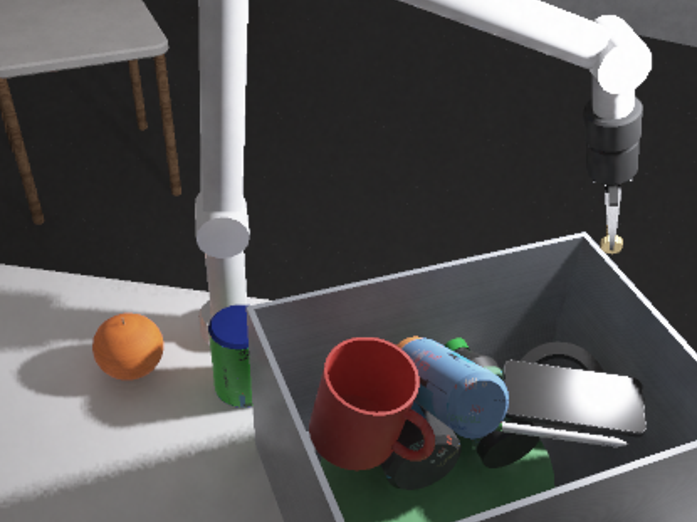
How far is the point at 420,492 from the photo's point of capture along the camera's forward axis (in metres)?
0.855

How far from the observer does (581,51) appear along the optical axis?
0.878 metres

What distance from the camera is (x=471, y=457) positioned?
89.2 centimetres

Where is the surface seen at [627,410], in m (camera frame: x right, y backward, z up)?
(0.285, -0.823, -0.153)

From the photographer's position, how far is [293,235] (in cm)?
231.9

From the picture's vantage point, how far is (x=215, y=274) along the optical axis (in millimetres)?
1017

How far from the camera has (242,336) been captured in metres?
0.948

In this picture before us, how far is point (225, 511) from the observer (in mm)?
896

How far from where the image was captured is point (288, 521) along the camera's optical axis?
0.861 metres

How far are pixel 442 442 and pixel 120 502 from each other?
0.362m

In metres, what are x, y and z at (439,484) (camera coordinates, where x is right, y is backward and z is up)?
(0.097, -0.864, -0.238)

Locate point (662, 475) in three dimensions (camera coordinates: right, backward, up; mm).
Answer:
(283, -720, -194)

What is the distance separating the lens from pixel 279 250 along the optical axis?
226.6cm
